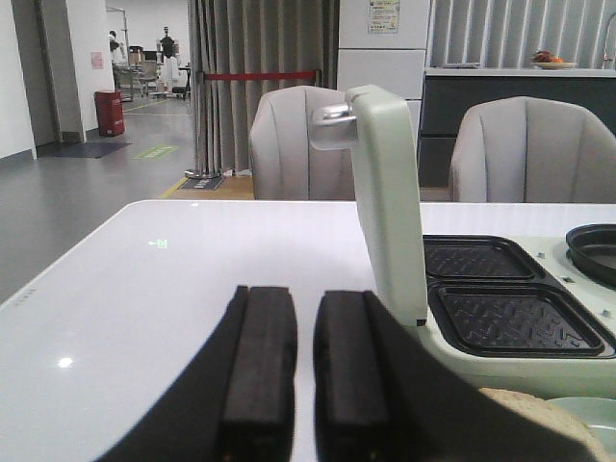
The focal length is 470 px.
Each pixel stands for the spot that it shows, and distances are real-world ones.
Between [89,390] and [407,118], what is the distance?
0.339 meters

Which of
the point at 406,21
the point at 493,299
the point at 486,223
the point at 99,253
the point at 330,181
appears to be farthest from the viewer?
the point at 406,21

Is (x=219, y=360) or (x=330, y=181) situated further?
(x=330, y=181)

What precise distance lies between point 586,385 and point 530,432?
13.92 inches

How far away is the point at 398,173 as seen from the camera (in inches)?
12.09

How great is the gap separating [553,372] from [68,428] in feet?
1.198

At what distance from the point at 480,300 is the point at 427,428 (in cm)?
40.8

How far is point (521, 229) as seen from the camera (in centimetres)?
77.9

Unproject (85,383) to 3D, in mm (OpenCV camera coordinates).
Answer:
(-192, 149, 409)

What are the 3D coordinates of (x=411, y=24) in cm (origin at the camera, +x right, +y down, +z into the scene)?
(66.0, -119.1, 305.5)

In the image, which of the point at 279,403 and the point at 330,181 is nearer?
the point at 279,403

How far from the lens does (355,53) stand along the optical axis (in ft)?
10.388

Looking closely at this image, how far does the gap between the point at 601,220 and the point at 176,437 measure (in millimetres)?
919

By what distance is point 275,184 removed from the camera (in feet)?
5.565

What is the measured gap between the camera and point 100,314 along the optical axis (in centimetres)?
51.6

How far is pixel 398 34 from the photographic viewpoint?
10.115ft

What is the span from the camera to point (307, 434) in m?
0.357

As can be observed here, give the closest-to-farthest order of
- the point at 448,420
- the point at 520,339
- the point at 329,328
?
the point at 448,420 → the point at 329,328 → the point at 520,339

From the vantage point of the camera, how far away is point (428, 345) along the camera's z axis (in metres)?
0.378

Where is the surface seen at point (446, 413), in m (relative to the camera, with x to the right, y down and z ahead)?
(0.020, 0.030, 0.070)

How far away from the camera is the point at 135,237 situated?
732mm

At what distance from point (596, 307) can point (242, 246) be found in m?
0.450

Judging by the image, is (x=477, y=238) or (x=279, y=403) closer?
(x=279, y=403)
